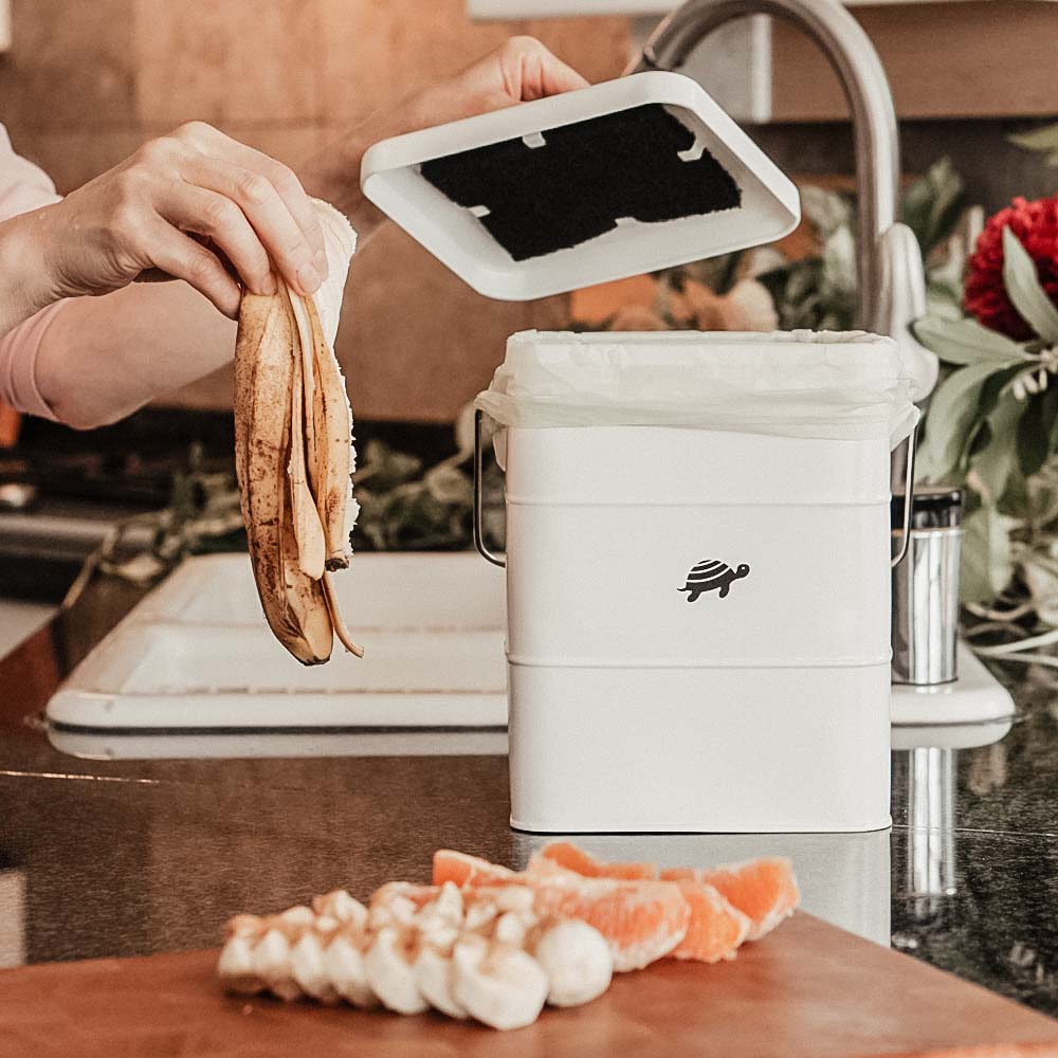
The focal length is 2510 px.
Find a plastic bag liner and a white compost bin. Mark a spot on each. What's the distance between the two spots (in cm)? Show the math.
Plastic bag liner: at (706, 384), depth ≈ 110.2 cm
White compost bin: at (697, 578), depth ≈ 112.0 cm
Difference across the image ≈ 8.5 cm
Depth difference = 112.0 - 110.2 = 1.8 cm
Distance = sqrt(difference across the image^2 + depth difference^2) = sqrt(8.5^2 + 1.8^2) = 8.7 cm
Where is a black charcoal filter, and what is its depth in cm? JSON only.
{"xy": [586, 179], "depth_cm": 124.6}
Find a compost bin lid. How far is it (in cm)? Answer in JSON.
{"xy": [583, 188], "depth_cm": 125.9}
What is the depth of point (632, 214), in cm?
130.2
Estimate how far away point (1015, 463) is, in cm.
156.9
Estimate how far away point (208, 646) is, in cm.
155.0
